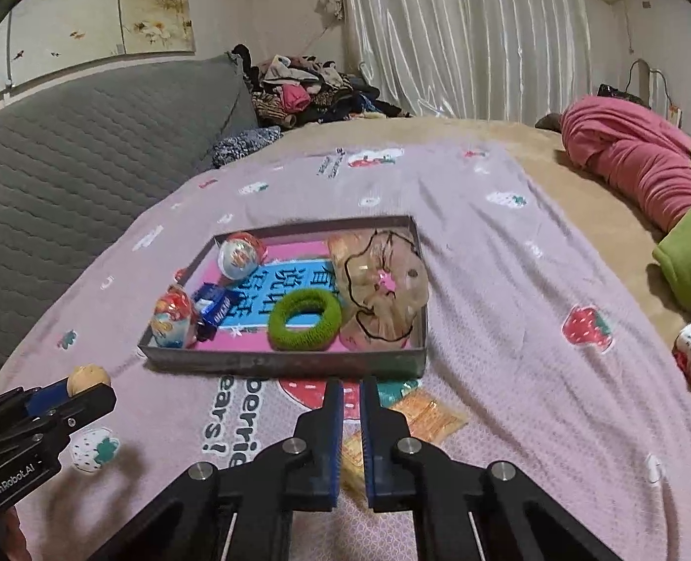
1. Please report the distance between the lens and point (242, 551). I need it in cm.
3.5 centimetres
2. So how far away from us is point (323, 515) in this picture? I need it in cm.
14.8 centimetres
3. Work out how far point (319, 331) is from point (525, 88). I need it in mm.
2855 millimetres
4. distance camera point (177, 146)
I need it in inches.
37.7 inches
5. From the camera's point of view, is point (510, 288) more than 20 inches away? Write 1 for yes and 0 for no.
0
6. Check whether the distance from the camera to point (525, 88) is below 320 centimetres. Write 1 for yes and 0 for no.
1
